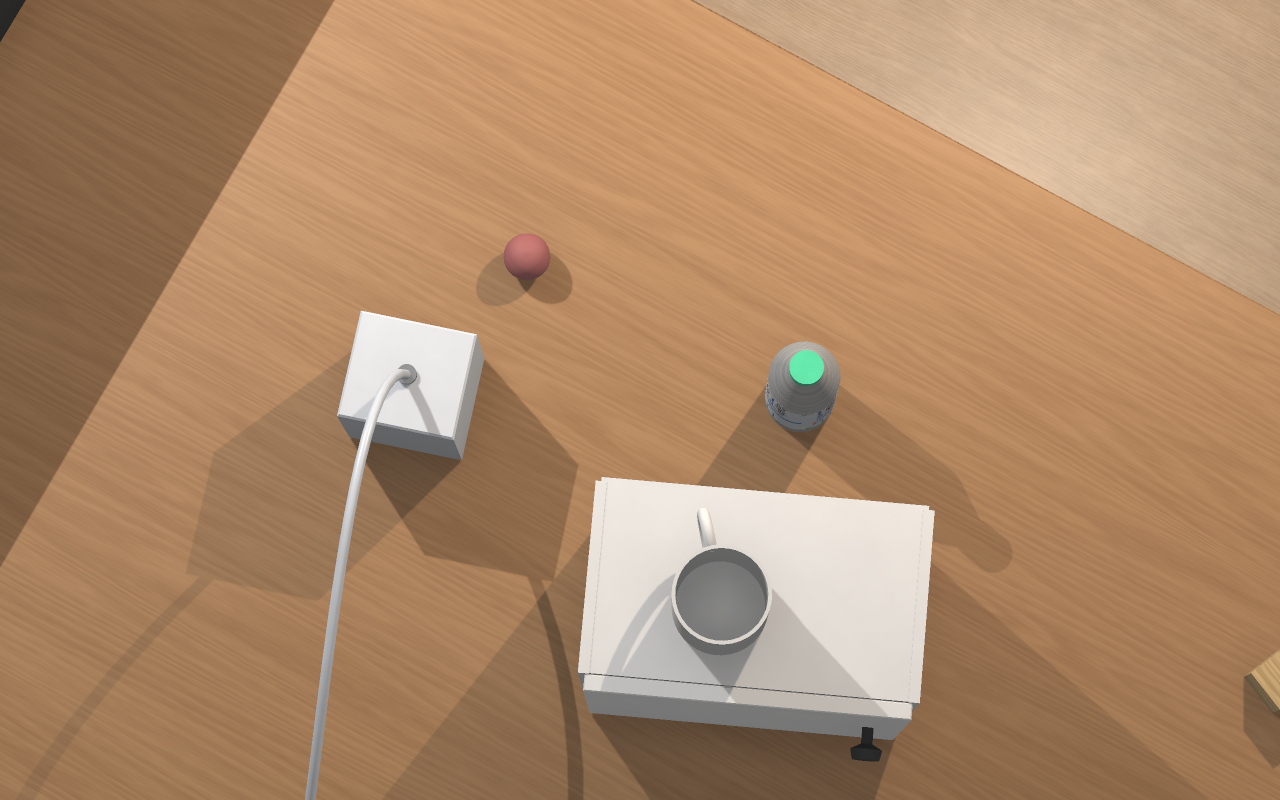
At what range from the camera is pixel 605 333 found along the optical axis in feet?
10.442

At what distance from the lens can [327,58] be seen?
3227 mm

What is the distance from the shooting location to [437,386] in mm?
3050

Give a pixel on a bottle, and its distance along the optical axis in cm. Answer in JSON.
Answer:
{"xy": [802, 386], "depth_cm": 302.8}

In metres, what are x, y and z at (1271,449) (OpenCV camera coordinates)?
(0.574, 0.045, 3.160)

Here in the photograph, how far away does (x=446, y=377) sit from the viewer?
3051 millimetres

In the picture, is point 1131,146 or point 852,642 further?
point 1131,146

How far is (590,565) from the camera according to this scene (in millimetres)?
2896

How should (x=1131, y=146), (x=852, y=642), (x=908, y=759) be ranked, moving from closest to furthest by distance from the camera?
1. (x=852, y=642)
2. (x=908, y=759)
3. (x=1131, y=146)

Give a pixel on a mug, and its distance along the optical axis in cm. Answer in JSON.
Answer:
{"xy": [720, 595], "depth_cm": 288.7}

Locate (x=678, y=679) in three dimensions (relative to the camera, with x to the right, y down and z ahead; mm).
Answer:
(32, 232, 2880)

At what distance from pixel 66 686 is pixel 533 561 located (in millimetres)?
435

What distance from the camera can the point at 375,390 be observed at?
120.06 inches

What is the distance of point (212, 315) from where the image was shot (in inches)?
125.53

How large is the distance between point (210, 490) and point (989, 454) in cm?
70.9

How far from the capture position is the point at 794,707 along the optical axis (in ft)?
9.434

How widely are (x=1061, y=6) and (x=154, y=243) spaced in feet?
3.969

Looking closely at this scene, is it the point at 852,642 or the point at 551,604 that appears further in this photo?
the point at 551,604

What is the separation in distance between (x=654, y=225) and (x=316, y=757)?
60.6 cm
